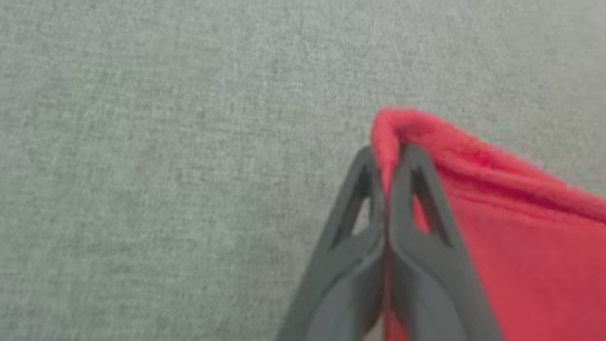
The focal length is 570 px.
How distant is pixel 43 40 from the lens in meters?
0.17

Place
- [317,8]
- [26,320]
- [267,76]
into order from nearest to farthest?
[26,320] < [267,76] < [317,8]

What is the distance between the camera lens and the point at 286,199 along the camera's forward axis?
0.507 feet

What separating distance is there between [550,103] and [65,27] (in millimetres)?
166

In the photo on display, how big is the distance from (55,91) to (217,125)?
43 mm

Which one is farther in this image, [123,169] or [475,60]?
[475,60]

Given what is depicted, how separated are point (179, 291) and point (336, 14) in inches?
4.52

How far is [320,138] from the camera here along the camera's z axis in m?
0.17

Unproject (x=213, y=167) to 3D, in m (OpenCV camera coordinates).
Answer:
(-0.024, -0.001, 0.155)

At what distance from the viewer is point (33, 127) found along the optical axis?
0.15 metres

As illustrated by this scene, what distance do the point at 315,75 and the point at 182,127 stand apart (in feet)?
0.15

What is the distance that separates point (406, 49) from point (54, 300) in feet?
0.44

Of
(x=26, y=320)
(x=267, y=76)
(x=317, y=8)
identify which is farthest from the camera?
(x=317, y=8)

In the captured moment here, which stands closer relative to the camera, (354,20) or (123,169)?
(123,169)

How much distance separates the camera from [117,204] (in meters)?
0.14

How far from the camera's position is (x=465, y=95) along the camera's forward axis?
0.629 ft

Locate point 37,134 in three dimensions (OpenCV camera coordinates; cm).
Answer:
(-6.7, -0.9, 15.1)

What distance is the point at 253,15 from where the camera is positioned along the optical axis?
0.19 m

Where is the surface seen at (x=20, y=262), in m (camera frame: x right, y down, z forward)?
(-0.062, 0.020, 0.134)

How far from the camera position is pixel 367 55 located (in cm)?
19.3

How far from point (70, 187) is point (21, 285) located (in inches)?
1.01

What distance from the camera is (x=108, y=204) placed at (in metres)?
0.14
